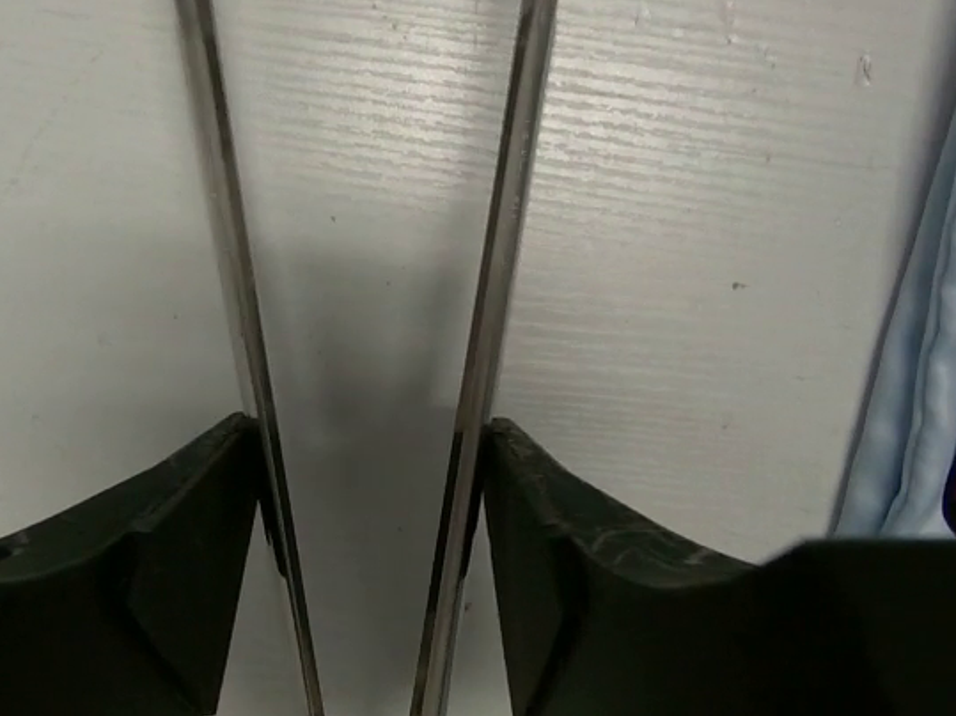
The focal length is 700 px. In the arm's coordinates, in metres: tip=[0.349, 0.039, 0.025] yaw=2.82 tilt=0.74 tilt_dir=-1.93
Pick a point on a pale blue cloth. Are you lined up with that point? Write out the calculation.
Pale blue cloth: pixel (917, 417)
Where the gripper would land if it went straight down: (370, 416)
Gap right in the picture ≈ 0.125 m
Gap up in the picture ≈ 0.002 m
Picture right, in the arm's axes = (cos(yaw), sin(yaw)) = (cos(2.82), sin(2.82)) = (-0.949, 0.316)
Picture up, in the arm's axes = (-sin(yaw), cos(yaw)) = (-0.316, -0.949)
Move = gap right × picture right + gap up × picture up = 0.125 × (-0.949, 0.316) + 0.002 × (-0.316, -0.949) = (-0.119, 0.038) m
Goal = tip + move = (0.349, 0.039) + (-0.119, 0.038) = (0.230, 0.077) m
Length of the move = √((-0.119)² + 0.038²) = 0.125 m
Lined up (within 0.02 m)? 0.125 ≥ 0.02, so no
